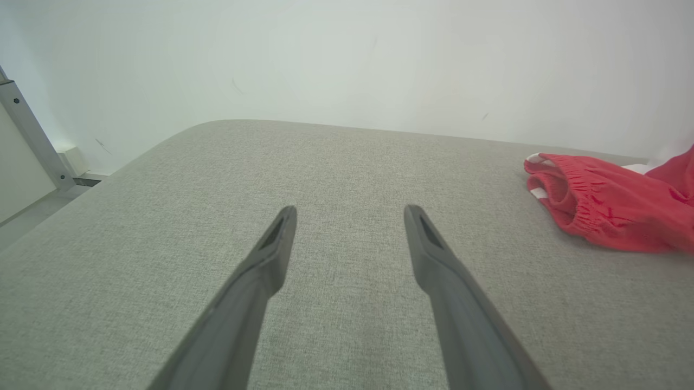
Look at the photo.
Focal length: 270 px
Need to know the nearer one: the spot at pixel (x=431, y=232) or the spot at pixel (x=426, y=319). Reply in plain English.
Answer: Going with the spot at pixel (x=431, y=232).
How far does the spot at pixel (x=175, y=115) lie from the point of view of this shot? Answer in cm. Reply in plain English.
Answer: Close to 69.8 centimetres.
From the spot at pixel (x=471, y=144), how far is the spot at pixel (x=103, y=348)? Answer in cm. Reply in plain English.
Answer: Around 48.8 centimetres.
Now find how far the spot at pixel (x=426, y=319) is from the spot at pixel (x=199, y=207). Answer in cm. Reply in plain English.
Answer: I'd say 23.9 centimetres.
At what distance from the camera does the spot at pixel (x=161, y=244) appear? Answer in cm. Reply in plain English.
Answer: Roughly 23.3 centimetres.
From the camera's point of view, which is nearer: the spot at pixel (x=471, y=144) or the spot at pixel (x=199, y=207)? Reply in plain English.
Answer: the spot at pixel (x=199, y=207)
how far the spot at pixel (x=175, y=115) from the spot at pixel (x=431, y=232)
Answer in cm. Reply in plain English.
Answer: I'd say 82.3 centimetres.
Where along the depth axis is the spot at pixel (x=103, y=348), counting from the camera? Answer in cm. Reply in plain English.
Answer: 16.6 centimetres or so.
